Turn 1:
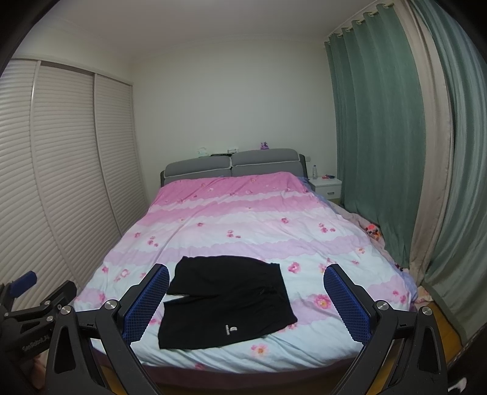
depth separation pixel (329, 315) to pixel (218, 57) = 1.4 meters.
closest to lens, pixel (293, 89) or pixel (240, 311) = Pixel (240, 311).
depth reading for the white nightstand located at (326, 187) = 2.4 meters.
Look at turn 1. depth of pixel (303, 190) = 1.8 meters.
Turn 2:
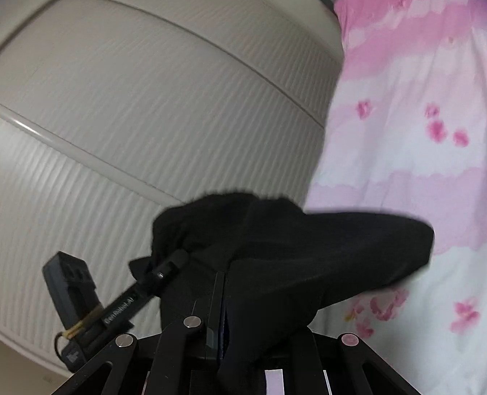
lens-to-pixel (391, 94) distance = 0.4 meters.
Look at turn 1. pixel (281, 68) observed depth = 2.1 meters.
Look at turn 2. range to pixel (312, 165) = 1.3 meters.
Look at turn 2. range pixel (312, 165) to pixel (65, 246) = 1.3 meters.
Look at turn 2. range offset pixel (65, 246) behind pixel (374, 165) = 0.2 meters.
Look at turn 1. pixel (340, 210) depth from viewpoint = 2.1 meters.
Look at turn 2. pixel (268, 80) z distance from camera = 1.2 meters.
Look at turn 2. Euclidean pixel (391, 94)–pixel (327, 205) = 0.3 meters.
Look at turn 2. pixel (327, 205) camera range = 0.4 meters.
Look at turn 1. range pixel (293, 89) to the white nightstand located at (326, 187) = 1.5 meters.
